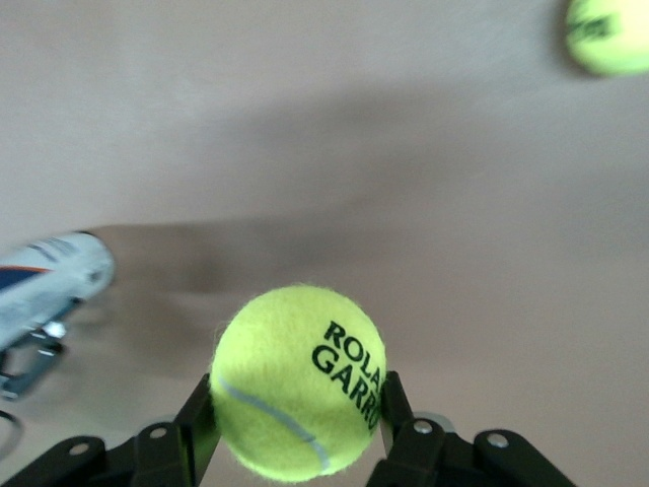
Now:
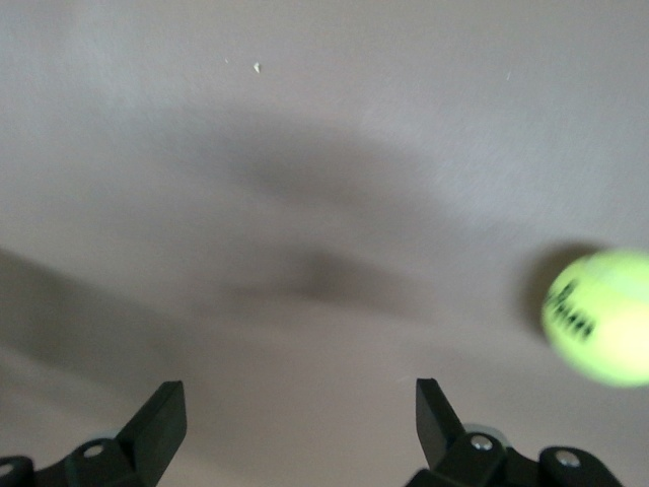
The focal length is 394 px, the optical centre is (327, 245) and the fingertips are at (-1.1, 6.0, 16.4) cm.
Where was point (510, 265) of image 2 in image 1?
[527, 18]
